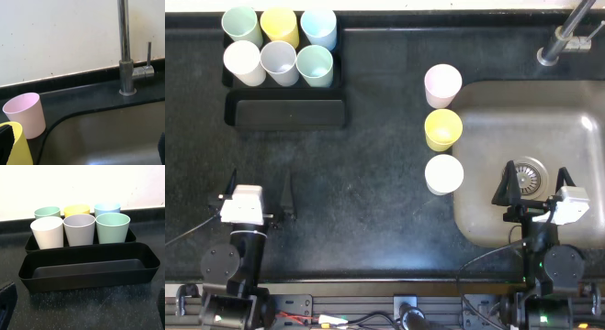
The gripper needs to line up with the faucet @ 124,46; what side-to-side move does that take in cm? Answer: The left/right displacement of the faucet @ 124,46 relative to the tool tip is 9.1 cm right.
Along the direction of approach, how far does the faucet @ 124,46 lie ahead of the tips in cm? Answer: The remaining forward travel before the fingers are even with the faucet @ 124,46 is 30.6 cm.
